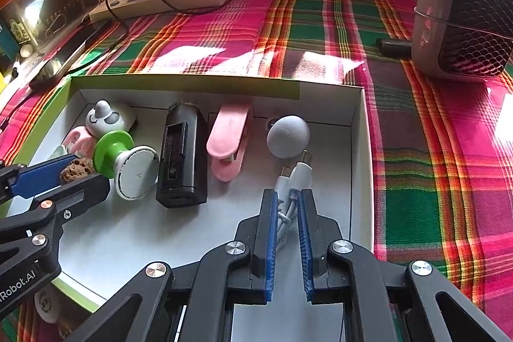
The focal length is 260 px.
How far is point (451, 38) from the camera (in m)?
0.163
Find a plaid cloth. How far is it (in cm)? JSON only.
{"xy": [479, 191], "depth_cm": 13.5}
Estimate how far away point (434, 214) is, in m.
0.129
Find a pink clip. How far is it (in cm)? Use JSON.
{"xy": [229, 138], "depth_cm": 13.4}
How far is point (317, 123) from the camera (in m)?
0.169
